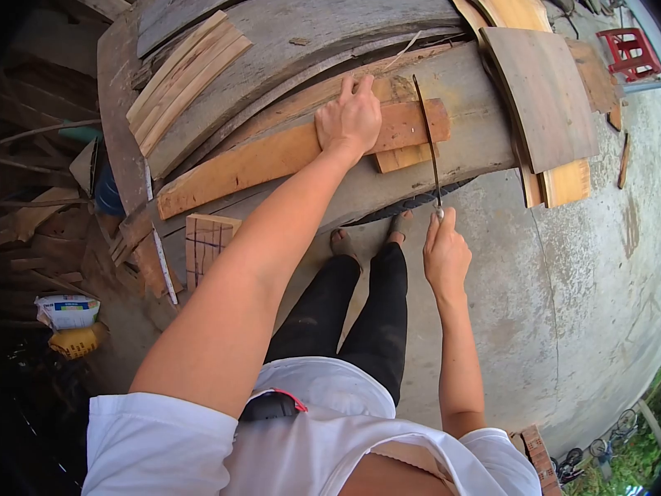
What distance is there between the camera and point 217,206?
451 millimetres

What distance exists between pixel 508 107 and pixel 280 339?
0.673 metres

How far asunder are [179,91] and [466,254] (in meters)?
0.607

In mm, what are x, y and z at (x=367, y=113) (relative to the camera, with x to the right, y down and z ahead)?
(49, -182, 308)

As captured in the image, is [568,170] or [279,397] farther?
[568,170]

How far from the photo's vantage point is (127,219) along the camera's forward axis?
0.514 m

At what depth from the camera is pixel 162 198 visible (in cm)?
43.2

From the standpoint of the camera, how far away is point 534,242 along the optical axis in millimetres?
1009

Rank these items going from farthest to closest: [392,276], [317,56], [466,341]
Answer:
[392,276]
[317,56]
[466,341]

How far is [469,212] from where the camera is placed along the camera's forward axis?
1029mm

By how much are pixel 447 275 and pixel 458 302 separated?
1.74 inches

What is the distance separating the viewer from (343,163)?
0.296 metres

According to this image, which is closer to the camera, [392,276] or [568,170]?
[568,170]

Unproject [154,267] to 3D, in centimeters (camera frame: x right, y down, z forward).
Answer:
(-45.1, 4.8, 53.4)

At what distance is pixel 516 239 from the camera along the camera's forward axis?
3.380 feet

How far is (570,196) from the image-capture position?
1.149 feet

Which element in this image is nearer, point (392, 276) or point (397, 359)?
point (397, 359)

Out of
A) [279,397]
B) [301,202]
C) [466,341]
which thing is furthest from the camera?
[466,341]

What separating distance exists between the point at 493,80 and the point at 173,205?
674 mm

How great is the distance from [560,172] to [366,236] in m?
0.855

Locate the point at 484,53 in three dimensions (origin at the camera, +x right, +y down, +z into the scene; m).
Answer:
(0.289, -0.377, 0.311)

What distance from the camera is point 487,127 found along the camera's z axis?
0.373 meters

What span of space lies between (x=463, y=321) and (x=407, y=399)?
61.53 inches
